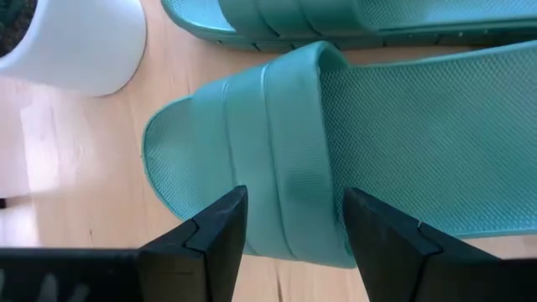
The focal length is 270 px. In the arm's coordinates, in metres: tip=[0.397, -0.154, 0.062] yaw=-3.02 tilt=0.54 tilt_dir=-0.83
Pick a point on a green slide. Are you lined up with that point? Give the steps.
Green slide: at (277, 159)
Spot straight below the gripper: (300, 199)
Error right in the picture: about -0.010 m
Error up in the picture: about 0.017 m
Picture right, in the arm's axes = (cos(yaw), sin(yaw)) = (cos(-3.02), sin(-3.02)) = (-0.993, -0.121)
Picture up, in the arm's axes = (-sin(yaw), cos(yaw)) = (0.121, -0.993)
Move = error right * picture right + error up * picture up = -0.010 * (-0.993, -0.121) + 0.017 * (0.121, -0.993) = (0.012, -0.016) m
Goal = tip + move = (0.397, -0.154) + (0.012, -0.016) = (0.409, -0.170) m
Distance to move = sqrt(0.012^2 + (-0.016)^2) = 0.02000 m
Lined up (within 0.02 m)? 0.02000 >= 0.02, so no
